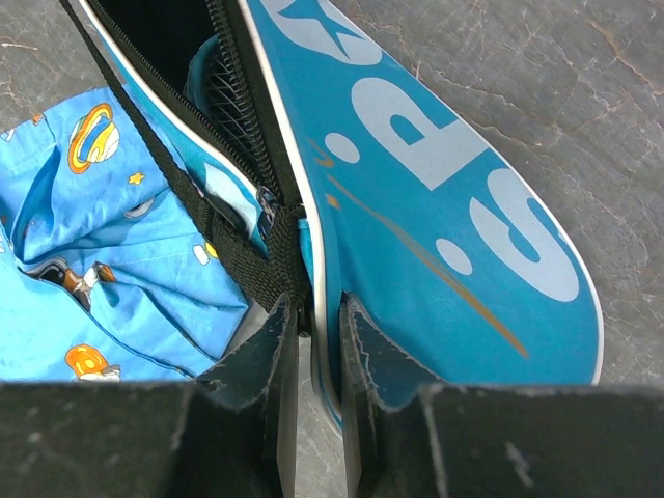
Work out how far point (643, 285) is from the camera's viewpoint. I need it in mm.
approximately 305 millimeters
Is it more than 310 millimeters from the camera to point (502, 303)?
no
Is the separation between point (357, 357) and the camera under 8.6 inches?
yes
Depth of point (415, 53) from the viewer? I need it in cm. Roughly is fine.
approximately 32 centimeters
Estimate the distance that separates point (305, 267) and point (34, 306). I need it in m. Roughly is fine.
approximately 0.30 meters
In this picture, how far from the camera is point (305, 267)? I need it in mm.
approximately 133 millimeters
